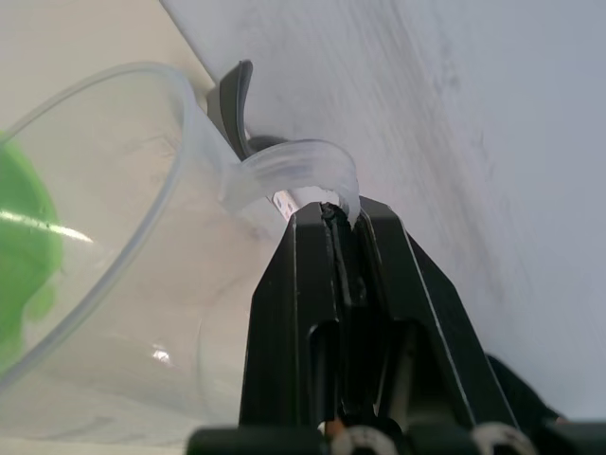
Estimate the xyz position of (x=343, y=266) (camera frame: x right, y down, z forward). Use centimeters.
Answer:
(0.7, 0.7, 6.6)

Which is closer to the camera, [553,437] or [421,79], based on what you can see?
[553,437]

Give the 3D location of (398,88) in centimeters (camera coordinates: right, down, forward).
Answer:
(14.3, -20.3, 55.1)

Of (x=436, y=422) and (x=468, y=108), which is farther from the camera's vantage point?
(x=468, y=108)

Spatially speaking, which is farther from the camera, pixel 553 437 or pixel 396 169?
pixel 396 169

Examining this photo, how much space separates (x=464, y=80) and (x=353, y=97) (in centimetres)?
15.9

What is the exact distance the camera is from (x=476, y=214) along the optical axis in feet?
2.122

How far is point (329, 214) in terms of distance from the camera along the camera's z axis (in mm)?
77

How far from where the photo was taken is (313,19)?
513mm

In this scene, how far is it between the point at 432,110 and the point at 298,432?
22.78 inches

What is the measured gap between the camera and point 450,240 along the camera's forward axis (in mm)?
685

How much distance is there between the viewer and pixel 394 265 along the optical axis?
0.063 meters

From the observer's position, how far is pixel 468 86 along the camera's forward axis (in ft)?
1.739

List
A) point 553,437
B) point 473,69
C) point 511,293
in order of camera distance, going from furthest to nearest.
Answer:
point 511,293 → point 473,69 → point 553,437

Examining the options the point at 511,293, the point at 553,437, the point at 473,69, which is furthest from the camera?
the point at 511,293

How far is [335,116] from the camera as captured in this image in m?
0.587

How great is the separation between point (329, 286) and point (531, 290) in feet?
2.616

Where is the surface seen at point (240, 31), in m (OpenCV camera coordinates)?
(-0.090, -0.279, 0.532)

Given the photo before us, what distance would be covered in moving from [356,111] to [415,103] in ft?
0.291

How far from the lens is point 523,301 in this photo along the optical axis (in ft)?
2.403

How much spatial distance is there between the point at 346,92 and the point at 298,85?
7.3cm

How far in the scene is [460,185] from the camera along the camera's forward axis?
621 mm

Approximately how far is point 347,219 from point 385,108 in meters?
0.536
